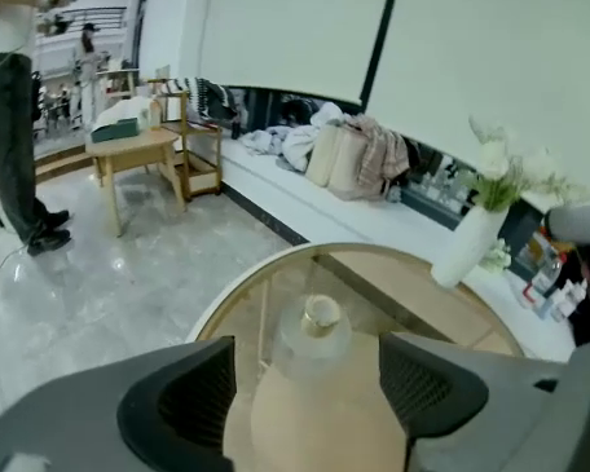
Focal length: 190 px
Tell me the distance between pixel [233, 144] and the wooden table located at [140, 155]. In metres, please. 0.59
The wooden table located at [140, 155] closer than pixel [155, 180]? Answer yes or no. yes
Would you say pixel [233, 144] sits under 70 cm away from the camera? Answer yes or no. no
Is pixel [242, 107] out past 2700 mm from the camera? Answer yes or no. no
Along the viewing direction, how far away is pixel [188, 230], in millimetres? 1084
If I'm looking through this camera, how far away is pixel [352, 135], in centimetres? 65
